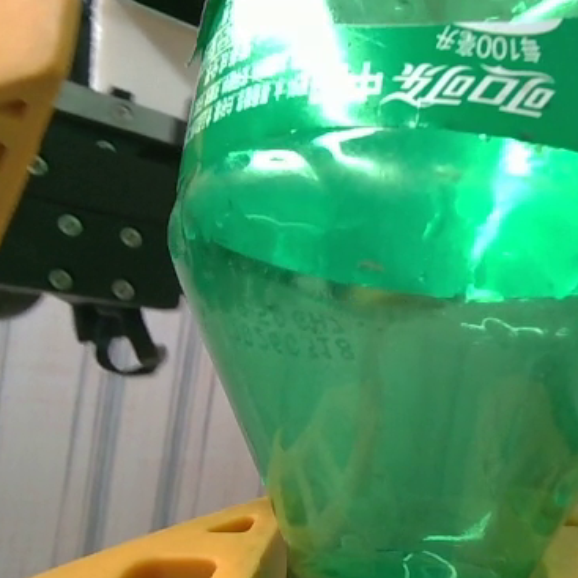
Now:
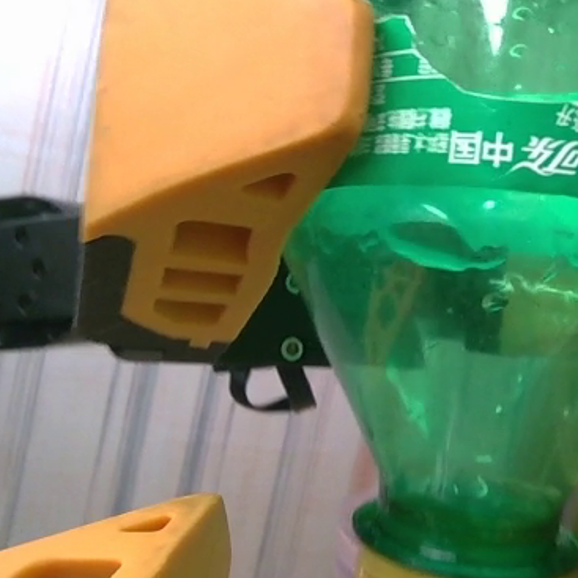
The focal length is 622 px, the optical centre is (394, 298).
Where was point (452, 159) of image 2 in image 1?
moved
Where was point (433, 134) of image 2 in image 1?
moved
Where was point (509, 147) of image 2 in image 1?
moved
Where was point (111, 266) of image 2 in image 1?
moved
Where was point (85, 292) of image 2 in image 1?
moved
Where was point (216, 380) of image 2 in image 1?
[187, 397]
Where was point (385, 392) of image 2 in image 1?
moved
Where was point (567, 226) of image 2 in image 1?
moved
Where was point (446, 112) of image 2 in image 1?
moved
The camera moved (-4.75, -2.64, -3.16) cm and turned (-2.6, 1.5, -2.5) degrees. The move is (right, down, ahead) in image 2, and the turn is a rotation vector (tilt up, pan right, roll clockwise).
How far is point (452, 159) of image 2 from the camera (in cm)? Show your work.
Same point in image 1: it moved, so can't triangulate
Depth by eye ≈ 7.2 cm
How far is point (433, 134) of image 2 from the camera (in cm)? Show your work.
Same point in image 1: it moved, so can't triangulate
Depth by eye ≈ 7.3 cm
